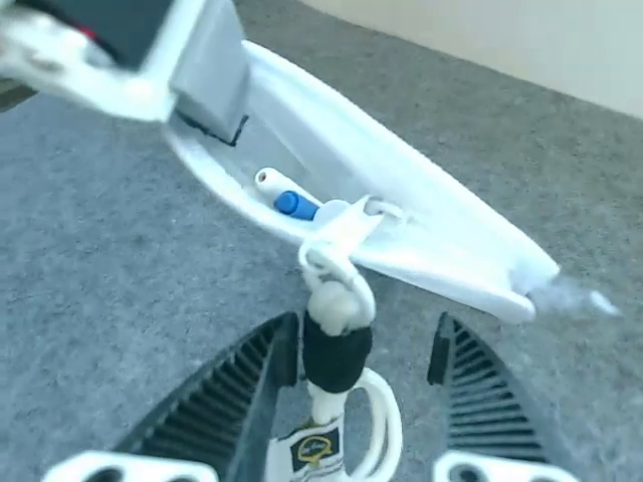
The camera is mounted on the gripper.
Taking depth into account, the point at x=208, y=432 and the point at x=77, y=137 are 459 mm apart.
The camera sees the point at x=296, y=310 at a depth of 301 mm.
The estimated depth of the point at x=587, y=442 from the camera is 230 mm.
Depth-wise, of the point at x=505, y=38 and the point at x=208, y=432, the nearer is the point at x=208, y=432.
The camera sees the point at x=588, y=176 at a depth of 345 mm.
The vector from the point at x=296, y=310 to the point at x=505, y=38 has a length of 321 mm.
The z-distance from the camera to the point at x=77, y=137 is 456 mm.
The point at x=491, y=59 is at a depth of 445 mm.
